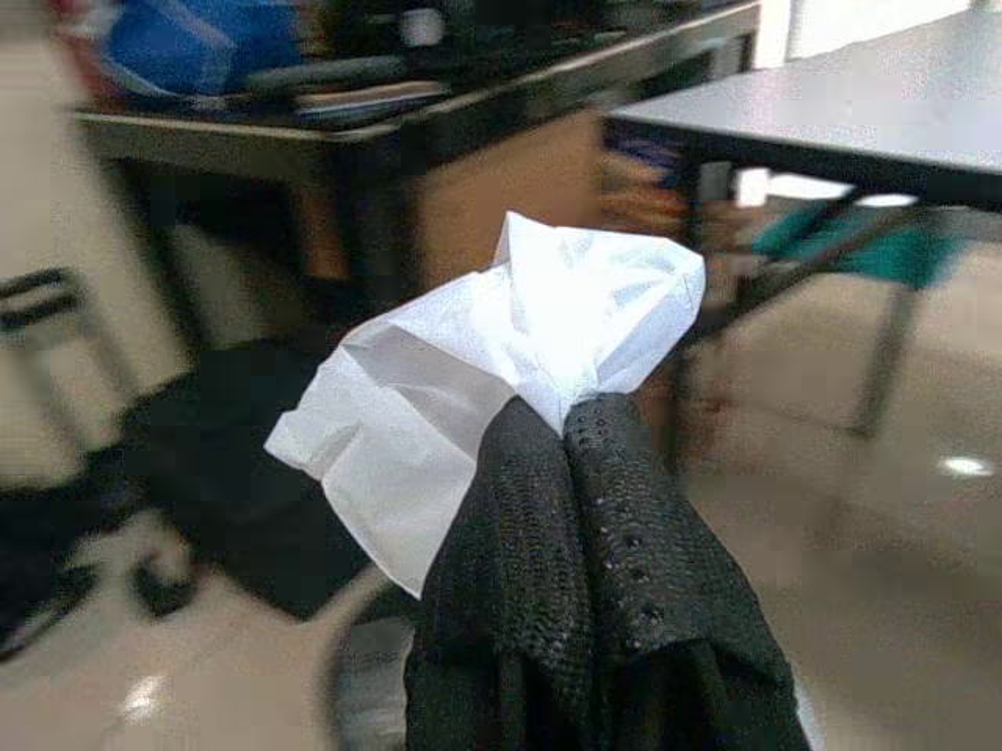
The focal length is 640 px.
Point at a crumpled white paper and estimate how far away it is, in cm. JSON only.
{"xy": [501, 360], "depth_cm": 9.9}
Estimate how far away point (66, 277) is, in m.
1.015
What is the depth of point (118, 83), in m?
0.885
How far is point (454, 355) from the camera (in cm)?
10.7
